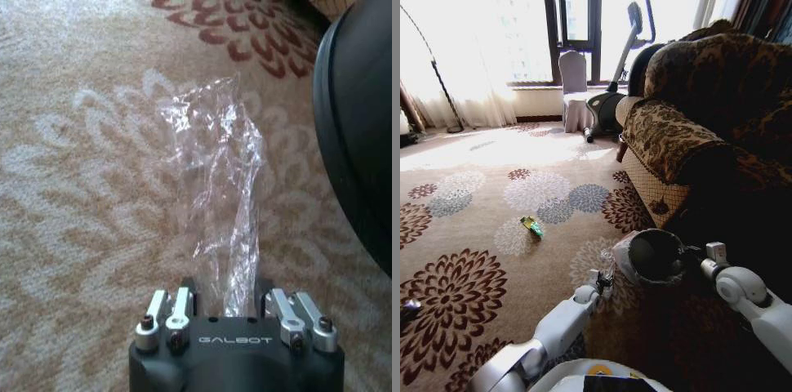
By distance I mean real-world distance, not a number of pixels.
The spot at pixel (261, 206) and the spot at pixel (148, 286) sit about 134 millimeters from each other.
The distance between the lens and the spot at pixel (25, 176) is 246 millimeters.
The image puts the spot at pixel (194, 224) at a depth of 248 millimeters.
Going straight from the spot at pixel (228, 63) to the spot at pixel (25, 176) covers 309 millimeters.
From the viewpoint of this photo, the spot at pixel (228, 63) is 425 millimeters away.
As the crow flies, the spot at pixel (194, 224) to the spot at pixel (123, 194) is 71 millimeters.
